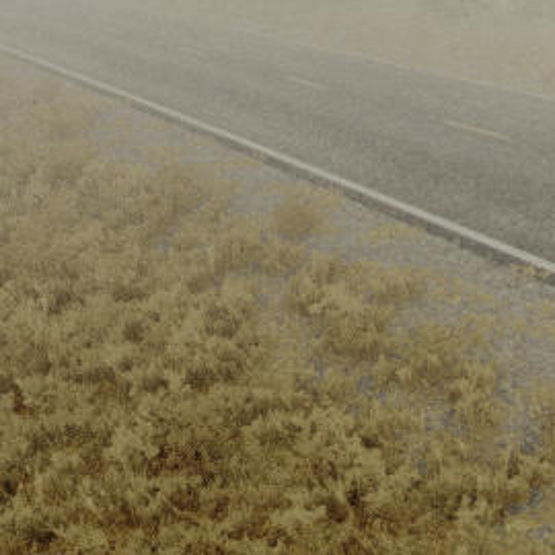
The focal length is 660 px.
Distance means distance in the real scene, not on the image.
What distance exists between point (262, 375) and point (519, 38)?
19069 mm

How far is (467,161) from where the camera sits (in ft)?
39.2

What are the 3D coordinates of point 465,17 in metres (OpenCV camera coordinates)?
(7.60, -10.51, 25.74)

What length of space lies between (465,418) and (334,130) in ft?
29.8

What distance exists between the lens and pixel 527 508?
5380mm

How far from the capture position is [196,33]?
25.2 m

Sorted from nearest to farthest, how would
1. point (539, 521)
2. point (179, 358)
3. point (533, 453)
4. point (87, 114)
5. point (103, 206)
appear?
point (539, 521), point (533, 453), point (179, 358), point (103, 206), point (87, 114)

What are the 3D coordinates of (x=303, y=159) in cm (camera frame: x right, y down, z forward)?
(58, -230, 1305)

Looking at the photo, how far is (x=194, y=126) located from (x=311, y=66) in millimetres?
5546

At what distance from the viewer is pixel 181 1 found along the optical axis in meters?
33.7

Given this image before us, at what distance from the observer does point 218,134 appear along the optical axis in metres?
14.9

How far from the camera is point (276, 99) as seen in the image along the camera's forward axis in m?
16.6

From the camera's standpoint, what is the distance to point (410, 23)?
2498 cm

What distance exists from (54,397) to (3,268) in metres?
2.70

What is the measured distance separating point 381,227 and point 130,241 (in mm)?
3776

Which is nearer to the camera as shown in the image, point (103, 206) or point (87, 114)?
point (103, 206)

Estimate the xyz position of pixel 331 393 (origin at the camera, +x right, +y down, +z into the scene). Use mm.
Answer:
(612, 1240, 7054)

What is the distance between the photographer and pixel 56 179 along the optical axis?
1336 centimetres

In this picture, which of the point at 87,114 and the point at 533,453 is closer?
the point at 533,453

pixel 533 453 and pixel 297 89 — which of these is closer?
pixel 533 453

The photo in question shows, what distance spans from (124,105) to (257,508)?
13899 mm

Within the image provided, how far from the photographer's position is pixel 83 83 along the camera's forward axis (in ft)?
65.7

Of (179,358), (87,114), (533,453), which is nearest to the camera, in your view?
(533,453)
